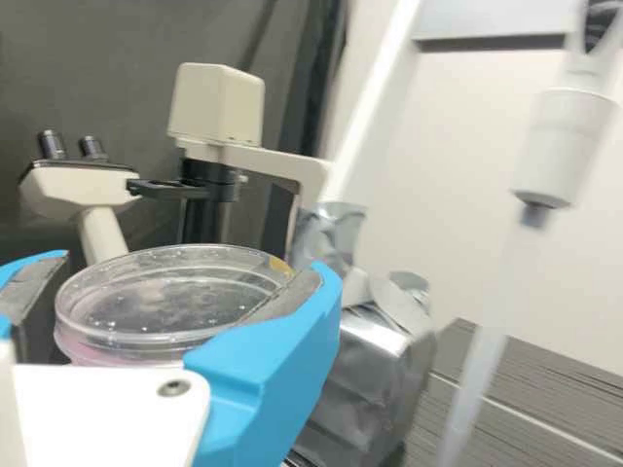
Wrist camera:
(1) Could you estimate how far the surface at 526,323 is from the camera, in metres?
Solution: Approximately 0.896 m
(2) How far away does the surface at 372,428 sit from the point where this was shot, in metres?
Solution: Approximately 0.315 m
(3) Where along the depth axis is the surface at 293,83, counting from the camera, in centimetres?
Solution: Approximately 112.0 cm
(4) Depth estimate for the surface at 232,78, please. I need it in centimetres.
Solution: Approximately 38.7 cm
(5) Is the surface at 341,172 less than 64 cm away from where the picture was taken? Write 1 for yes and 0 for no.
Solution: 1
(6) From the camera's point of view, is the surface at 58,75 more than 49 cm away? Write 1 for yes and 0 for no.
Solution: 1
